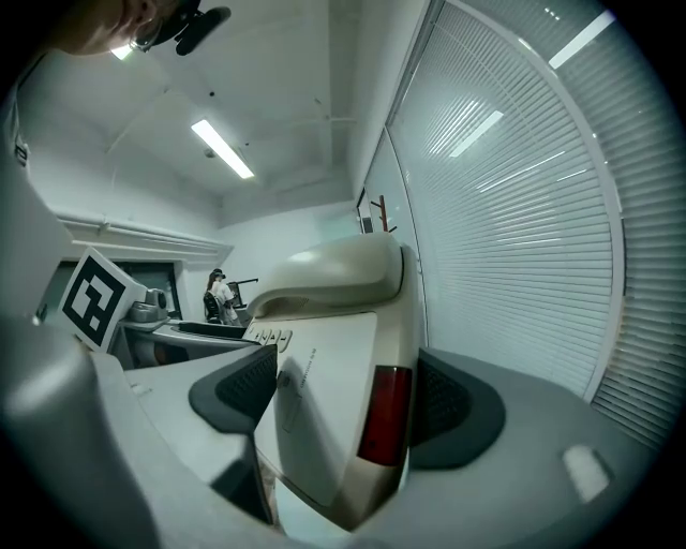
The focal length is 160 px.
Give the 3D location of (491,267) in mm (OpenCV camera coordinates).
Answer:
(656, -7, 557)

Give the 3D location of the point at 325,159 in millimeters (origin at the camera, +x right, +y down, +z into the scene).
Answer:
(-318, -2177, 2837)

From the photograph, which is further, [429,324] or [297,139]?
[297,139]

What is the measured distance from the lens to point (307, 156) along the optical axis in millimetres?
2742

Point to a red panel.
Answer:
(385, 413)

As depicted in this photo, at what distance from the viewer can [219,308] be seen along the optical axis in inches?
93.56

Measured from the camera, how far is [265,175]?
301.9 cm

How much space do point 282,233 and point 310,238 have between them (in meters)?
0.605

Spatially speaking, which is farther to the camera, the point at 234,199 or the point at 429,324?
the point at 234,199

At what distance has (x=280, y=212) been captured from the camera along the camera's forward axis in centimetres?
318.9

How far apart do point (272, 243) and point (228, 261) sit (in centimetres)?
114.5

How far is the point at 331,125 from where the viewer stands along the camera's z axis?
6.817ft

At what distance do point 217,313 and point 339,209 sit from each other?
303.0 centimetres

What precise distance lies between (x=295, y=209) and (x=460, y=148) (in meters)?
3.116

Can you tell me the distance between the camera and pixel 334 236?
320.8 cm

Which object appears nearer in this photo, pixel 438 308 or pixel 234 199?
pixel 438 308

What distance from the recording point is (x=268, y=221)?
3.192 metres

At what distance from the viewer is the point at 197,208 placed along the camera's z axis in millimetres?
2513
